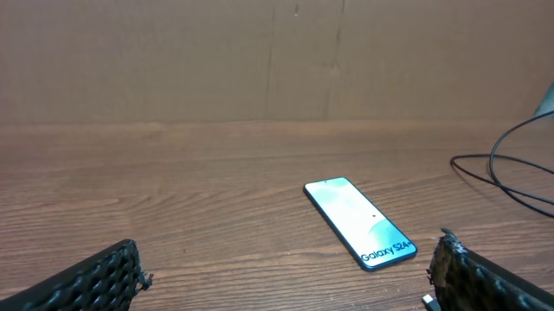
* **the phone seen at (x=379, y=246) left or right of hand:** Right.
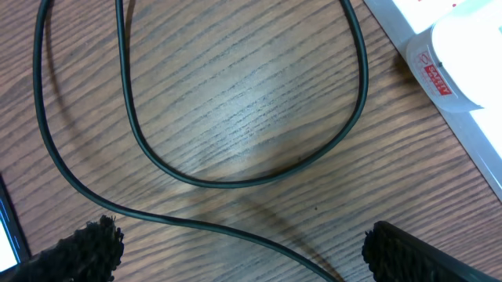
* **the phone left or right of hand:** Left.
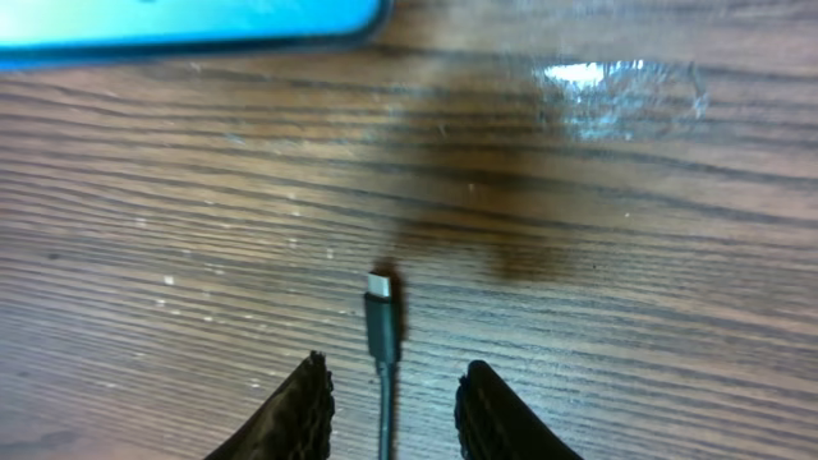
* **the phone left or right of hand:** Left.
